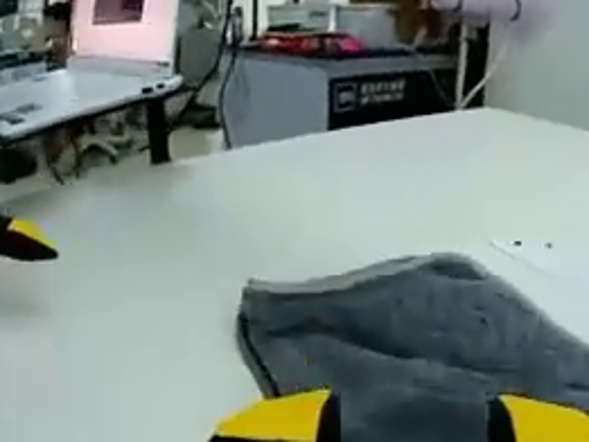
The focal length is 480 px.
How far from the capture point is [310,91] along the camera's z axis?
2337mm

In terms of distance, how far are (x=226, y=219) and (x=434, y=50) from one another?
2.401 meters

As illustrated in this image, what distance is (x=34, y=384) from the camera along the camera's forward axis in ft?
0.960

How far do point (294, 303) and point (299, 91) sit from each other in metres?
2.213

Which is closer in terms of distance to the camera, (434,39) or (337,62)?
(337,62)

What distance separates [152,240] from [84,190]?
0.212 m

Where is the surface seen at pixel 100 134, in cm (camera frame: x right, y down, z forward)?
(-157.9, -63.3, 354.0)

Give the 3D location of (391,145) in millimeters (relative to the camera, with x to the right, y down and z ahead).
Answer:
(163, -128, 787)

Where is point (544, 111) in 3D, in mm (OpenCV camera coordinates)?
(1426, -625, 2407)

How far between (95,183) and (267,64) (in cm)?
206.5

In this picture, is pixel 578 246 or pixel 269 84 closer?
pixel 578 246

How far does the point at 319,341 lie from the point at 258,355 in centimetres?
4.2

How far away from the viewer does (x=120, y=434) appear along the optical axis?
260 mm

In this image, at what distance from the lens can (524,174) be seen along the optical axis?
0.632 metres

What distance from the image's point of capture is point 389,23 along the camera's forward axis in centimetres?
263.3

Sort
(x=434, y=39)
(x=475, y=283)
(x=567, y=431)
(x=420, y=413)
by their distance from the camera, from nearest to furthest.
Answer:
1. (x=567, y=431)
2. (x=420, y=413)
3. (x=475, y=283)
4. (x=434, y=39)

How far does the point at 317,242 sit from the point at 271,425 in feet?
1.263

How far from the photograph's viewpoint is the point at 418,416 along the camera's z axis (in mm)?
219

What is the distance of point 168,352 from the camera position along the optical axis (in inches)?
13.07

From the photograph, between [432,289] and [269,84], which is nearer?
[432,289]

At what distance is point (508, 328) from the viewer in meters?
0.280

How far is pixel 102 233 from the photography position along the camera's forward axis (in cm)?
51.1

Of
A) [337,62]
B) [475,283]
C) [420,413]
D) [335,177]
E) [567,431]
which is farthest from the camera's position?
[337,62]
